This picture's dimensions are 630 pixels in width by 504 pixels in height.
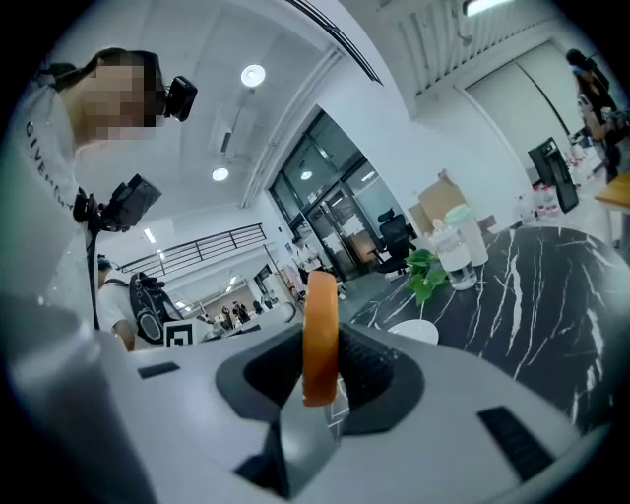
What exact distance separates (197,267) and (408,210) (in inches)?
227.02

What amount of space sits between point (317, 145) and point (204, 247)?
470.8 centimetres

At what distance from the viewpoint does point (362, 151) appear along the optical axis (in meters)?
2.722

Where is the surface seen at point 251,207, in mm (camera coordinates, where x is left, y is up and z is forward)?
(2745, 1780, 5699)

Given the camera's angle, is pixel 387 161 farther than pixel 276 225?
No

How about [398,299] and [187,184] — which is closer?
[398,299]

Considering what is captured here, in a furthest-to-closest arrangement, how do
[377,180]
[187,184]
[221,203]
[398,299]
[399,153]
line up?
[221,203]
[187,184]
[377,180]
[399,153]
[398,299]

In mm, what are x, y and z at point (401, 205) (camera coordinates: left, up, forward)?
(-1628, 889, 2641)

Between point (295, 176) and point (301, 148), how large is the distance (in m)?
0.912

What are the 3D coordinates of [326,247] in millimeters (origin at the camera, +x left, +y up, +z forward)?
(-244, 86, 4461)

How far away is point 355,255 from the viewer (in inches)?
156.50

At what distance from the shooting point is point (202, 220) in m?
4.377

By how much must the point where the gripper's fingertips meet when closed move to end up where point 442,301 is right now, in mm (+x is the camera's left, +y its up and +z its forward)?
(-356, -91, 228)

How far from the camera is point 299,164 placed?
4263mm

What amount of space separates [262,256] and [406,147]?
17.975 feet

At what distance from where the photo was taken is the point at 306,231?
4.783 m

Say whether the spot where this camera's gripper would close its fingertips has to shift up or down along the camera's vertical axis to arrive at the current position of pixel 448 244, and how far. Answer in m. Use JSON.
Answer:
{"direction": "up", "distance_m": 0.068}

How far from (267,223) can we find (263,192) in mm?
1165

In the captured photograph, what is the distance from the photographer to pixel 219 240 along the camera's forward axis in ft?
14.857

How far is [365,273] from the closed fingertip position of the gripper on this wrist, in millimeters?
4082

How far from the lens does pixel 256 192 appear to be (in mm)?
5225

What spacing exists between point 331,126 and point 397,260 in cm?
365.9

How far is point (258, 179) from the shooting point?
469.7 centimetres

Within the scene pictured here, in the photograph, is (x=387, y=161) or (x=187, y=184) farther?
(x=187, y=184)

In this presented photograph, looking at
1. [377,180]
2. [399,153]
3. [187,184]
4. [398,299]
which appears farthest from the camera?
[187,184]

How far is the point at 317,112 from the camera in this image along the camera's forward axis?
316.1 centimetres

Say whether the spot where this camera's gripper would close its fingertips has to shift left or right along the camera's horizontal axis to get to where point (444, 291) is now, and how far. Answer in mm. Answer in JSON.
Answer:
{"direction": "right", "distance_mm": 392}
